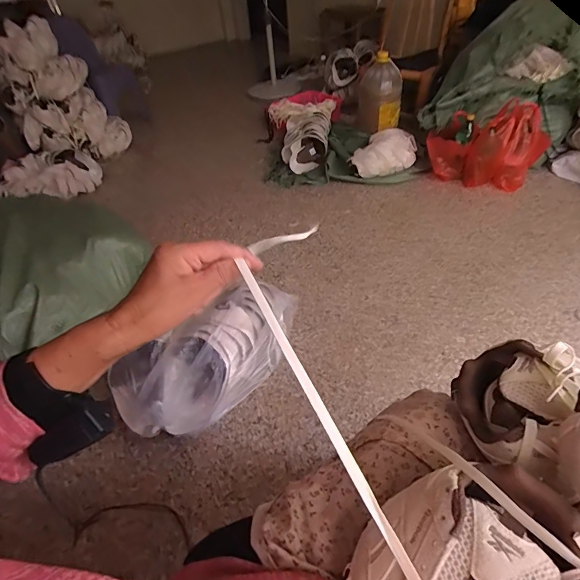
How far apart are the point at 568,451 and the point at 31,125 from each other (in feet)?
5.348

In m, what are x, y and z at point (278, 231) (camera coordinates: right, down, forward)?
(-0.040, -0.208, 1.395)

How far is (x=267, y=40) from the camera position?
2412 millimetres

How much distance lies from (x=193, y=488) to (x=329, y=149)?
4.852 ft

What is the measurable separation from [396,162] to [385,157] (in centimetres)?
7.2

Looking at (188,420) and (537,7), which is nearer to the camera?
(188,420)

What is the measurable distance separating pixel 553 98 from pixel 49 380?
1.930 m

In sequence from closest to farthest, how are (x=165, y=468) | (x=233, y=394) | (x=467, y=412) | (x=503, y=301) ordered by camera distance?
(x=467, y=412) < (x=165, y=468) < (x=233, y=394) < (x=503, y=301)

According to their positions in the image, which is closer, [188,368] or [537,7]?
[188,368]

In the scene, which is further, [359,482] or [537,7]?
[537,7]

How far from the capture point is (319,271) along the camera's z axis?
1.261 m

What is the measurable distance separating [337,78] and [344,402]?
1884 mm

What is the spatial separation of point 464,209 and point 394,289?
1.674 ft

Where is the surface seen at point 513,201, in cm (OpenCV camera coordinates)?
(85.1, -33.6, 149.2)

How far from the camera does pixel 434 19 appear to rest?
1.936 meters

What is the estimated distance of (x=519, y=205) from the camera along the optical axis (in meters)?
1.465

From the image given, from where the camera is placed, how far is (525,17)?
4.990 ft

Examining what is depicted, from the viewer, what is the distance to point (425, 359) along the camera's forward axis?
0.998 metres

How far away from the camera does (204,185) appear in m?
1.556

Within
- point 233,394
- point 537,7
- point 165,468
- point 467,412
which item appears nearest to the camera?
point 467,412

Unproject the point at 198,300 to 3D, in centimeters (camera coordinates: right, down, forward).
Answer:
(-7.9, 0.9, 34.0)

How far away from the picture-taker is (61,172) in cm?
145.0

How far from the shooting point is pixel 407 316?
110.7 centimetres
